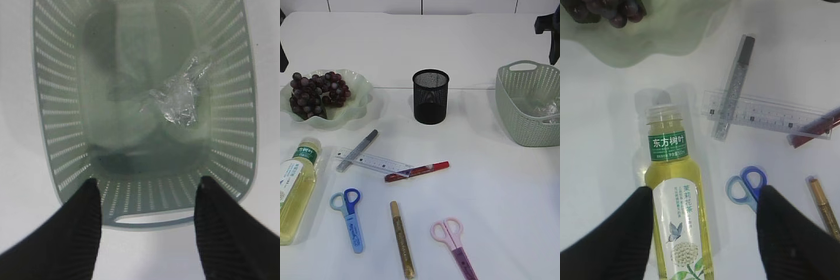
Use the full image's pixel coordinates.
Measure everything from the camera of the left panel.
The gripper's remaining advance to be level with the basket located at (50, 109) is 121 mm.
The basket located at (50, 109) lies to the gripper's left.
